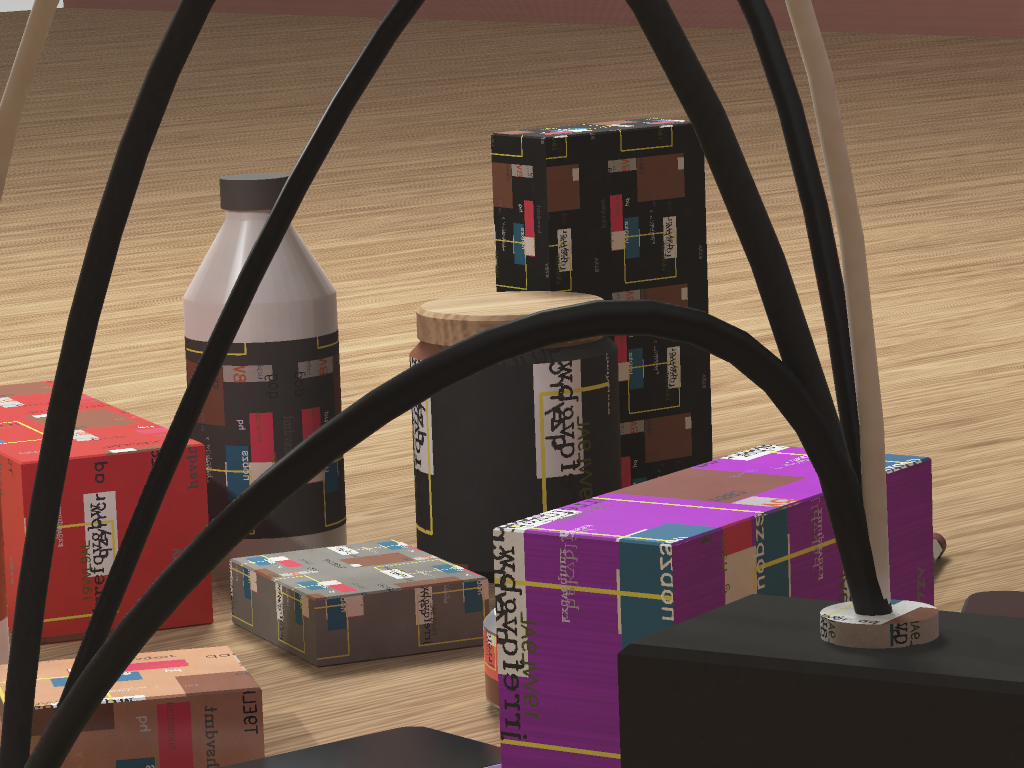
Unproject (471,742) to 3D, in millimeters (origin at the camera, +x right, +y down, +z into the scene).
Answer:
(-14, 121, 1284)

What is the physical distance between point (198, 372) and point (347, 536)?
0.797 m

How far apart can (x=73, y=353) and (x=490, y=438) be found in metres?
0.658

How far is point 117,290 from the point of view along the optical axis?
2.617 metres

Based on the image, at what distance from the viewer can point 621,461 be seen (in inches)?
66.11

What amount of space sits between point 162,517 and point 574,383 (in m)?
0.184

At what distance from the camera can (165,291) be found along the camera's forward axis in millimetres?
2602

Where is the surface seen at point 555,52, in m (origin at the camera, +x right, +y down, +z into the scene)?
(0.057, -0.431, 4.955)

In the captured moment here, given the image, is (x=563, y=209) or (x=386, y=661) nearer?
(x=386, y=661)

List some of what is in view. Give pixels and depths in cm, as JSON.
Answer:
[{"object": "bottle", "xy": [267, 373], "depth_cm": 161.2}, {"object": "jar", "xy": [510, 428], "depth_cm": 156.9}]

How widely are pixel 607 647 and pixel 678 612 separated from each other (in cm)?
2.8

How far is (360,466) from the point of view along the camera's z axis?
1880 mm

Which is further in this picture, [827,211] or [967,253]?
[967,253]

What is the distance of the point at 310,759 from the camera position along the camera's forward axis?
126.9 centimetres

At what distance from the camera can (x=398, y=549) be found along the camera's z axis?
1.526 metres

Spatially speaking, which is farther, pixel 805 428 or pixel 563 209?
pixel 563 209

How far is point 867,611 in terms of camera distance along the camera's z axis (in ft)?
2.574

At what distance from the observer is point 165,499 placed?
151.1cm
